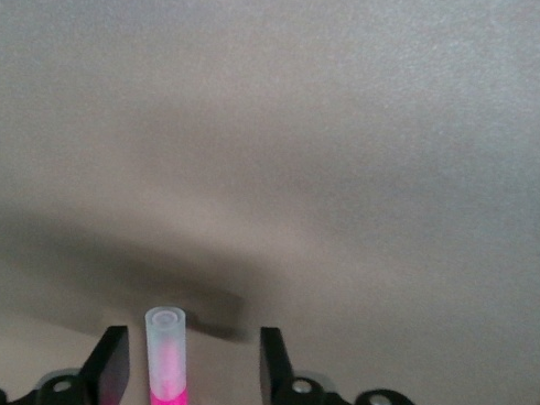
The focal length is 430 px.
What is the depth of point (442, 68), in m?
0.129
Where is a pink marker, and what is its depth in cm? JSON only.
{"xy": [170, 400], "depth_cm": 17.2}
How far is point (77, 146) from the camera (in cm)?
14.5
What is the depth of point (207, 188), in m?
0.148
